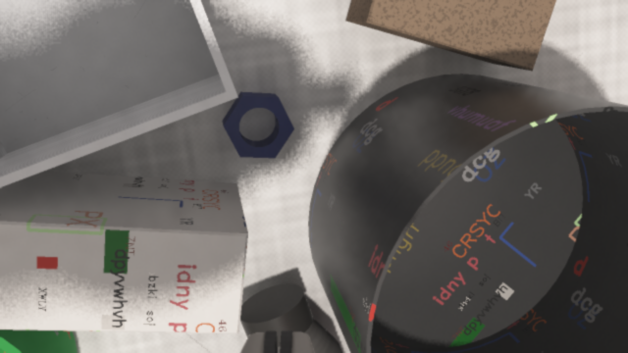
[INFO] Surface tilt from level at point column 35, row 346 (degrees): 90
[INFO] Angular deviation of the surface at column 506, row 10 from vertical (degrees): 90
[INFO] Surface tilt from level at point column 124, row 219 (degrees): 90
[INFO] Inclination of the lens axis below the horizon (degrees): 72
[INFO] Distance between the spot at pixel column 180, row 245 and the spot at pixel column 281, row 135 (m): 0.073
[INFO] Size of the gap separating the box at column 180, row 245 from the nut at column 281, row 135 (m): 0.015
